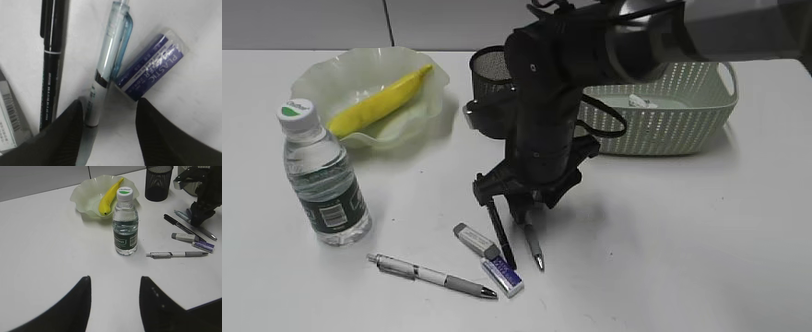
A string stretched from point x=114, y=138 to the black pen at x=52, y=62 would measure 7.4 cm.
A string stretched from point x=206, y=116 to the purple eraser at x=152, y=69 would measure 6.3 cm.
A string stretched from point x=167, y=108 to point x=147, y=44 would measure 4.9 cm.
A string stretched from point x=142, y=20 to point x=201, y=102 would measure 7.3 cm.
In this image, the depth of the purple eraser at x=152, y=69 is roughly 10.3 cm.
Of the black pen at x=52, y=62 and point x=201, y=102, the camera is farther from point x=201, y=102.
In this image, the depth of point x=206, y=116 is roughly 12.8 cm.
